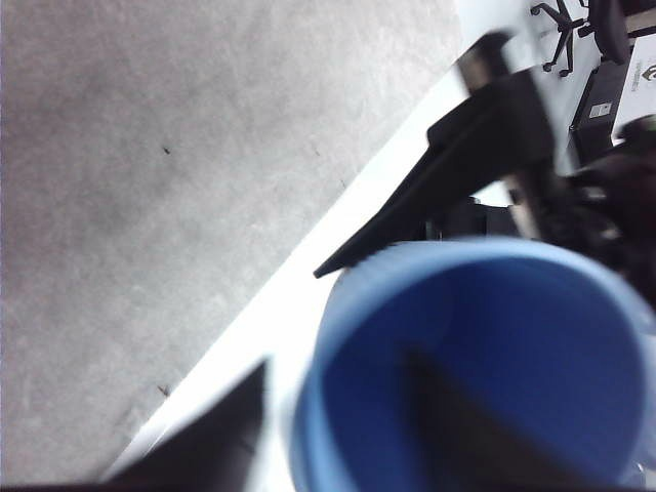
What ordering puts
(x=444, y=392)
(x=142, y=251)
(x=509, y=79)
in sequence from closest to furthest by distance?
(x=444, y=392)
(x=509, y=79)
(x=142, y=251)

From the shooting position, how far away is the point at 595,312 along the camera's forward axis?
0.13m

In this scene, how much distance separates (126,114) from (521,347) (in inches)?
10.81

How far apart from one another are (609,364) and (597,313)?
0.56 inches

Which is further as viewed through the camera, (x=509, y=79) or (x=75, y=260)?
(x=75, y=260)

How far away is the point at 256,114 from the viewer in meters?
0.38

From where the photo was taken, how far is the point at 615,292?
129 millimetres

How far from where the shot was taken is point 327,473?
113mm

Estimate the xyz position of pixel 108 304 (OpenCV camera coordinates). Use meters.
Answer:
(-0.142, 0.036, 0.285)

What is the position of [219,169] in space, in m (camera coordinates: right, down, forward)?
(-0.092, -0.057, 0.352)

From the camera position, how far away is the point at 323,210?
0.43 metres

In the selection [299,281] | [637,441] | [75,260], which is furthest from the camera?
[299,281]

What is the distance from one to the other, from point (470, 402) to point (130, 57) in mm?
310

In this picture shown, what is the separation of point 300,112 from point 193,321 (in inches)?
8.18

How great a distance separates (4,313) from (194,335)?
0.11 metres

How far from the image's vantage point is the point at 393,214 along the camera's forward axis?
18.1cm

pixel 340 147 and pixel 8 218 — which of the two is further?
pixel 340 147

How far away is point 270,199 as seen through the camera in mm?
386

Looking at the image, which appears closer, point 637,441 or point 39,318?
point 637,441

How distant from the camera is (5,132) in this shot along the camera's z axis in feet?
0.83

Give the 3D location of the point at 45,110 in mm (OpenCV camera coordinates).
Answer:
(-169, -77, 268)

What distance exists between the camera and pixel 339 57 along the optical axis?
466 mm

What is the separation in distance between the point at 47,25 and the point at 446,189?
25.5 cm
